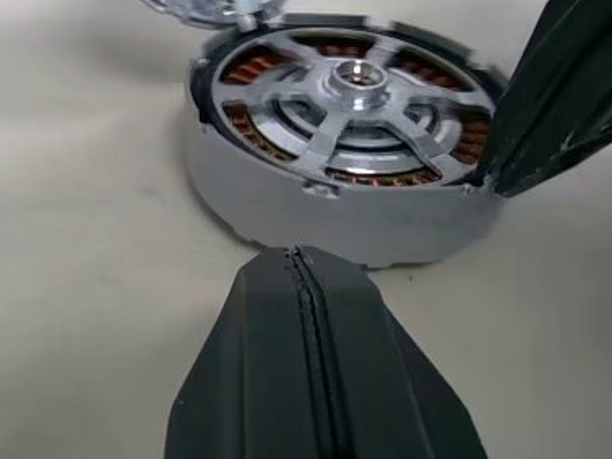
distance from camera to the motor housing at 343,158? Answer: Roughly 16.0 cm.
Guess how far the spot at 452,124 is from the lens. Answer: Roughly 17.7 cm.
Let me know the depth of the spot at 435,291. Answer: Roughly 16.2 cm.
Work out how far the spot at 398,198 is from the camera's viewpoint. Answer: Roughly 14.7 cm.
